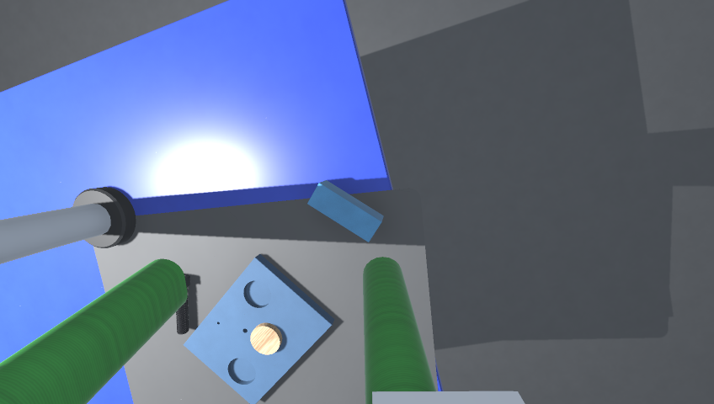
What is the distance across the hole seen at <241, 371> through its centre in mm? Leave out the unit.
45
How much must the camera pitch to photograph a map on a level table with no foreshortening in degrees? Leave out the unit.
13
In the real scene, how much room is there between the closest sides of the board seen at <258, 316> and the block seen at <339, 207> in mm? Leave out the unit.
115
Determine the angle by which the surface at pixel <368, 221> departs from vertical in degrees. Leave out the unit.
90
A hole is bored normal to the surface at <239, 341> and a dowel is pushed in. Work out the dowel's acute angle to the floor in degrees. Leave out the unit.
90
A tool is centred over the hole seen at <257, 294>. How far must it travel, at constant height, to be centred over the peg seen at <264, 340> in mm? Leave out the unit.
65
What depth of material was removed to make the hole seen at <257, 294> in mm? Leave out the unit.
7
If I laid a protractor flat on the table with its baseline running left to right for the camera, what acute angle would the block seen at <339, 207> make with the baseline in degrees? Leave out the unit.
31
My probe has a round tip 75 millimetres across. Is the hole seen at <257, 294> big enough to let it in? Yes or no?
No.
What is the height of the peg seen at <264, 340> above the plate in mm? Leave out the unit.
9
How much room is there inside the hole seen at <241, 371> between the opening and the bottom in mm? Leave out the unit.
7
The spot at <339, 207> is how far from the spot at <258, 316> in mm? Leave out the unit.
209
